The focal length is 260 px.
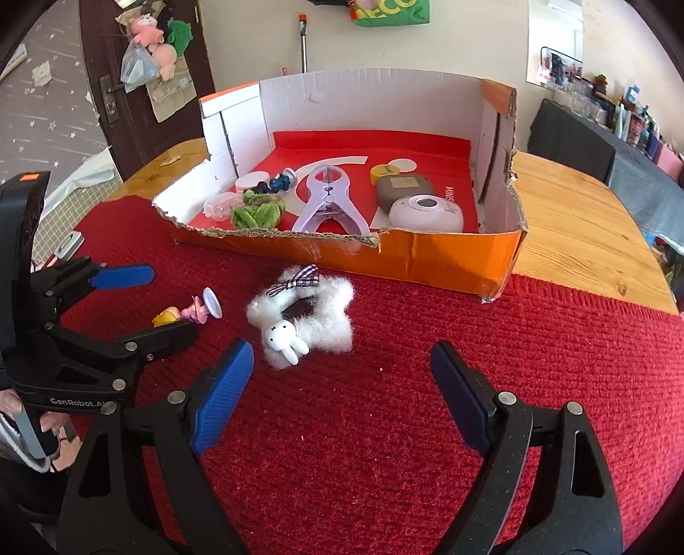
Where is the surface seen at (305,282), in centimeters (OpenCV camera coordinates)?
(-2.1, 0.1, 15.3)

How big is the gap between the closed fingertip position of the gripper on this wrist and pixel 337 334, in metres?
0.010

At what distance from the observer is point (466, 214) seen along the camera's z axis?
0.199 m

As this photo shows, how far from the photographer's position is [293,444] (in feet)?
0.340

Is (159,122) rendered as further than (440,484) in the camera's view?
Yes

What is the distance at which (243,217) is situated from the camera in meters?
0.172

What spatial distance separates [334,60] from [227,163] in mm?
1055

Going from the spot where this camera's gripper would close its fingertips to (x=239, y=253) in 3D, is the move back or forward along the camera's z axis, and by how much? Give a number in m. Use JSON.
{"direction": "forward", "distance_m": 0.061}

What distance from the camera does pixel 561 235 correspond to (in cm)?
18.6

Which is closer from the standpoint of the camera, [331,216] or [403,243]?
[403,243]

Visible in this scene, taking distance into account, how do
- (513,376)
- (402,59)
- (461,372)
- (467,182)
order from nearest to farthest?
(461,372)
(513,376)
(467,182)
(402,59)

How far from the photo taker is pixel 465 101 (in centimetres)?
20.7

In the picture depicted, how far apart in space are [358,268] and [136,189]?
1.474ft

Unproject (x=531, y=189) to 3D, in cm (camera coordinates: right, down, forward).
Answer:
(22.7, -10.8, 24.1)

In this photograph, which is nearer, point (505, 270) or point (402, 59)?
point (505, 270)

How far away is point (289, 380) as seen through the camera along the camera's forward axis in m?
0.126

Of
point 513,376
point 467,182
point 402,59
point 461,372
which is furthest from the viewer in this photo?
point 402,59

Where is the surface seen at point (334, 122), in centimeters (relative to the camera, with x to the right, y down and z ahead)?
(-0.8, -18.6, 27.1)

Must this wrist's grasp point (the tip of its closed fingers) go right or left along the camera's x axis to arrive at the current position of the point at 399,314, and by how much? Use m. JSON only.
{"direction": "right", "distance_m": 0.032}

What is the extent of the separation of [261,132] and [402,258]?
0.271m

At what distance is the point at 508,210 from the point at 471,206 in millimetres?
74

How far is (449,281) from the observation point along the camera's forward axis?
5.68 inches

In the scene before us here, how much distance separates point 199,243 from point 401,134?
0.789 feet

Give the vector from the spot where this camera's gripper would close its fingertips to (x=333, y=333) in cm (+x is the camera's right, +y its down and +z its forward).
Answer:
(-0.5, -0.9, 0.6)

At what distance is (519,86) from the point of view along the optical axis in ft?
2.126

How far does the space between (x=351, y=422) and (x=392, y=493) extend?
4.0 cm

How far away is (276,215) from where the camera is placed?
183 millimetres
